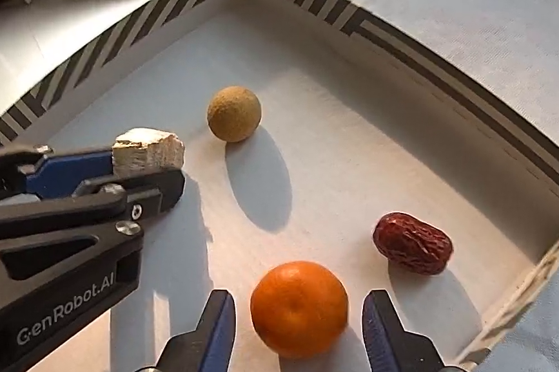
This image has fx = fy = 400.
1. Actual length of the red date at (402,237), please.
~28 mm.
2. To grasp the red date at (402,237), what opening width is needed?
~17 mm.
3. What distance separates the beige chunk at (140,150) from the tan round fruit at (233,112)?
~41 mm.
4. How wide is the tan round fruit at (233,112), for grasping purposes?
~23 mm.
